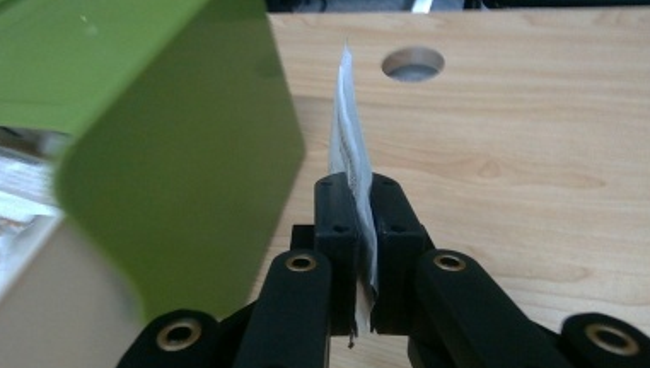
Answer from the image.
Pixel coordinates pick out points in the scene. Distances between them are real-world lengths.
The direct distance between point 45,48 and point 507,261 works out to 22.3 centimetres.
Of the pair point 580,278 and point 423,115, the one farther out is point 423,115.
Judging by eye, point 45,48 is 13.9 centimetres from the camera.
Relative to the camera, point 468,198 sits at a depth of 21.3 centimetres.
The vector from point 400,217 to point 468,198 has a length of 14.5 centimetres.
